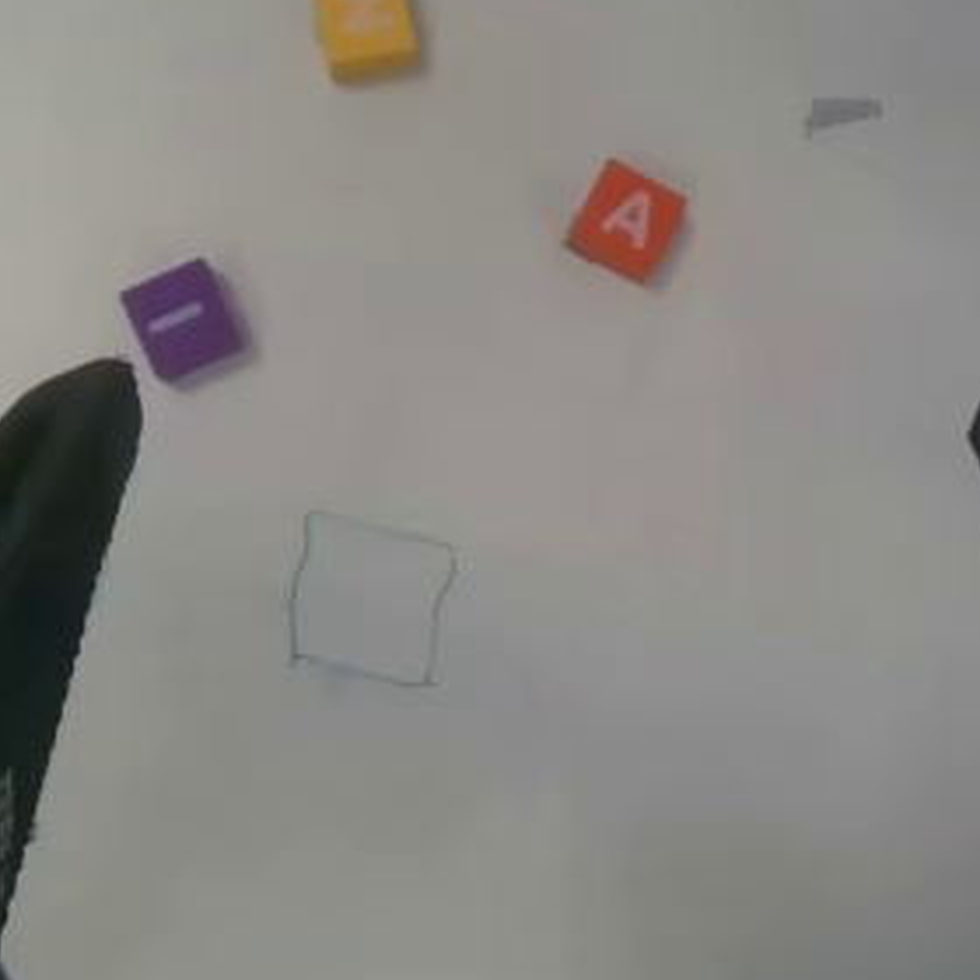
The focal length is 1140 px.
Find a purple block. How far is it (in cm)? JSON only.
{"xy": [176, 306], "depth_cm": 36.0}
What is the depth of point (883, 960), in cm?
37.5
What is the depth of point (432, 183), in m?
0.386
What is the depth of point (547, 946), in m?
0.368
